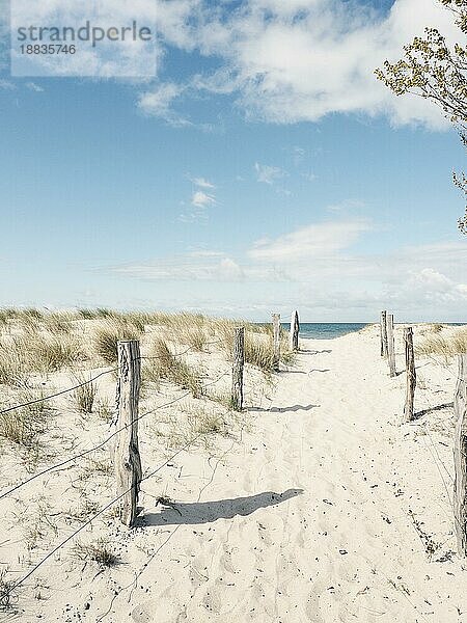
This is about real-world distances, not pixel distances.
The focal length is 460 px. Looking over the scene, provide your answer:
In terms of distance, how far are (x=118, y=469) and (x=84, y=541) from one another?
725 millimetres

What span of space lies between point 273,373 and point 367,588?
356 inches

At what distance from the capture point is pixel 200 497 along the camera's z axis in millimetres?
5656

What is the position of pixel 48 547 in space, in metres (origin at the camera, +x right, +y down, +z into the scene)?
(-1.76, 2.24, 4.35)

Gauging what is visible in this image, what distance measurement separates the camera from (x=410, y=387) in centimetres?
859

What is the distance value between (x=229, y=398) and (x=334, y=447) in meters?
2.53

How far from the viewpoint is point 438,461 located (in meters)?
6.87

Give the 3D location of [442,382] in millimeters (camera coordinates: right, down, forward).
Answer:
(5166, 1756, 11305)

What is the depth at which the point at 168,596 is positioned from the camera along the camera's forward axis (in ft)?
13.0

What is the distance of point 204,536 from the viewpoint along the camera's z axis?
4875 mm

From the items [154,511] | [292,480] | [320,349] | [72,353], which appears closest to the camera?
[154,511]

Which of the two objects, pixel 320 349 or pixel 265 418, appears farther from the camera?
pixel 320 349

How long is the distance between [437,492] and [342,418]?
10.8ft

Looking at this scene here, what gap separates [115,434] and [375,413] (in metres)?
6.50

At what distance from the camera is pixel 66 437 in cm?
653

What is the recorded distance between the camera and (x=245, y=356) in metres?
12.9

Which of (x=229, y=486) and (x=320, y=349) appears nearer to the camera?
(x=229, y=486)

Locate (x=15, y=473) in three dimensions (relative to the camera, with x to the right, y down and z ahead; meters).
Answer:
(-2.58, 1.92, 5.41)

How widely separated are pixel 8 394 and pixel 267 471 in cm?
443

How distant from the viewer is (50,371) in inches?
365

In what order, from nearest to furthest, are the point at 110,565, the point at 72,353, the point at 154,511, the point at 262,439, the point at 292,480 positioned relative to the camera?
the point at 110,565 < the point at 154,511 < the point at 292,480 < the point at 262,439 < the point at 72,353

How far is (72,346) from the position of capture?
427 inches

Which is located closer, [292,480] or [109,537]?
[109,537]
